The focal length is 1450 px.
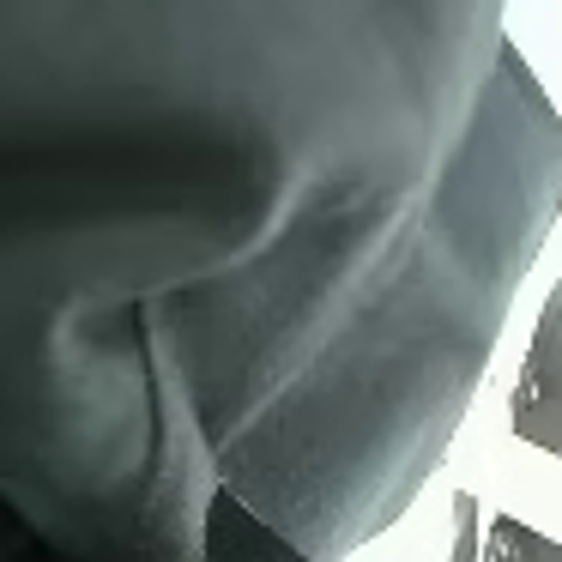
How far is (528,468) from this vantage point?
0.632 m

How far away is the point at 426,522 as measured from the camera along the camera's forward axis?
0.570 meters

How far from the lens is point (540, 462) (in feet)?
2.076

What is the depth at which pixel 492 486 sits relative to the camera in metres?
0.638

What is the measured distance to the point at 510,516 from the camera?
0.643 m

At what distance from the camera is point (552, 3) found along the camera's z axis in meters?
0.577

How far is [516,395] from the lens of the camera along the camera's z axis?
643 mm

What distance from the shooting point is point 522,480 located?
2.067 feet
